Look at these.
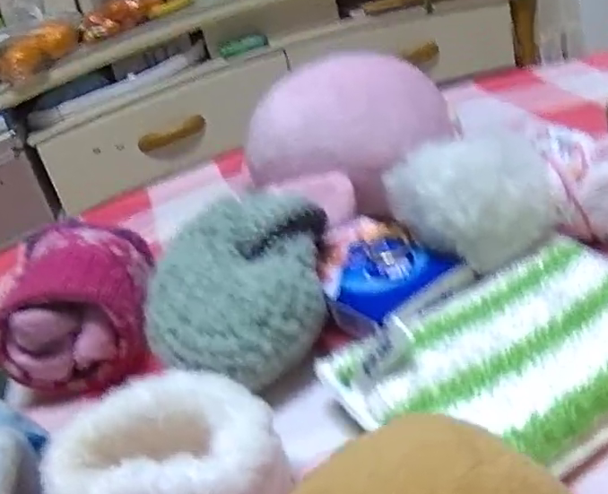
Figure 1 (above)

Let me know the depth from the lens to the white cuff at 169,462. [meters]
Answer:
0.192 metres
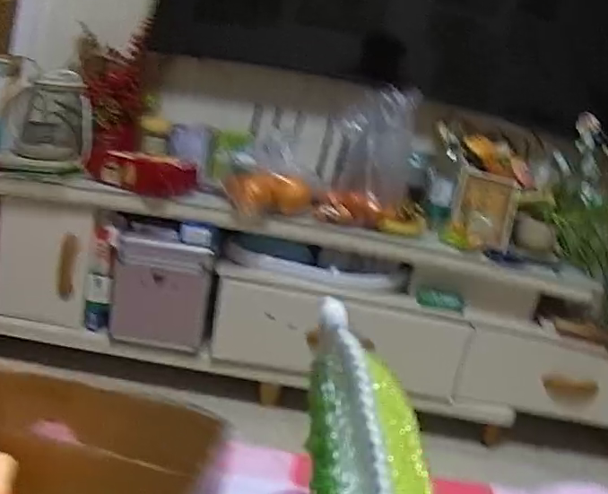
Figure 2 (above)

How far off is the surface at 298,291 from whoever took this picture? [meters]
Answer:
1.356 metres
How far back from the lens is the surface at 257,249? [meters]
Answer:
1.413 metres
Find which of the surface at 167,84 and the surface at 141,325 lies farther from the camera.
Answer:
the surface at 167,84
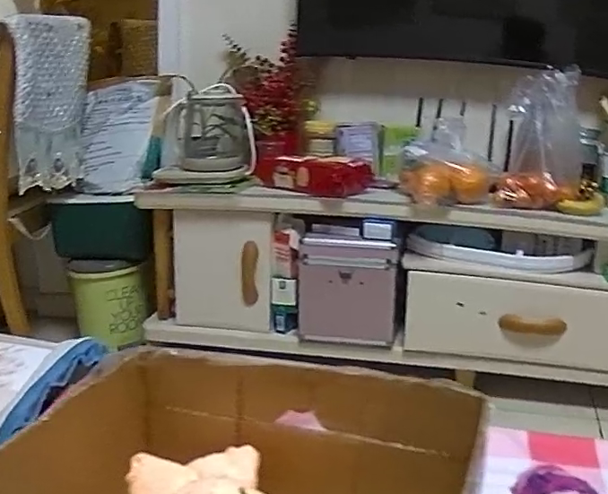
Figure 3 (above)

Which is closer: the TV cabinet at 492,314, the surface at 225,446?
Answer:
the surface at 225,446
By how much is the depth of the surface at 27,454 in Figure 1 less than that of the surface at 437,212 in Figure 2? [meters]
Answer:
1.256 metres
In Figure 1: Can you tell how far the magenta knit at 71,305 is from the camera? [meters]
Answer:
0.287 metres
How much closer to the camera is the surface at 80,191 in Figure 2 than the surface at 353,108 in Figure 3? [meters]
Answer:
0.273 metres
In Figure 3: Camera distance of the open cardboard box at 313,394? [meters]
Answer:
0.355 metres
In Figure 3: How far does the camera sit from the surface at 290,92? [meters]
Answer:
1.585 metres
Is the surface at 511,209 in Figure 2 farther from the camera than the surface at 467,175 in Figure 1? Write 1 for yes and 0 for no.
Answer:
1
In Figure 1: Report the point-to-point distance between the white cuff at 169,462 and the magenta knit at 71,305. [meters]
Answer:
0.120 metres
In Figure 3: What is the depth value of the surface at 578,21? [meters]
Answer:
1.388 metres
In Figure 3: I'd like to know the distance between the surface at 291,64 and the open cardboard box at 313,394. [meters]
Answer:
1.350 metres
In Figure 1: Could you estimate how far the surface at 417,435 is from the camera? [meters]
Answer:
0.116 metres
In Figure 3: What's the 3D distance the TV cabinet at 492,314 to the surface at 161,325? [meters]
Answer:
0.754 metres
